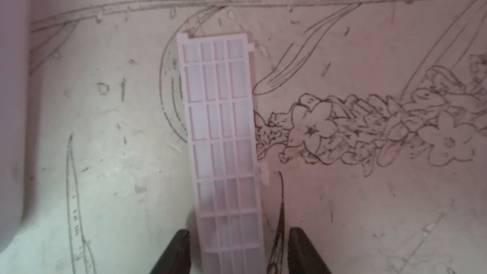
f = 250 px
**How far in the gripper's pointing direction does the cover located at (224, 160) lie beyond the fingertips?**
0.013 m

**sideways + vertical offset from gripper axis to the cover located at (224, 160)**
Left by 0.006 m; up by 0.026 m

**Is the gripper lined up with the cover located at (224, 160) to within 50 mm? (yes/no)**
Yes

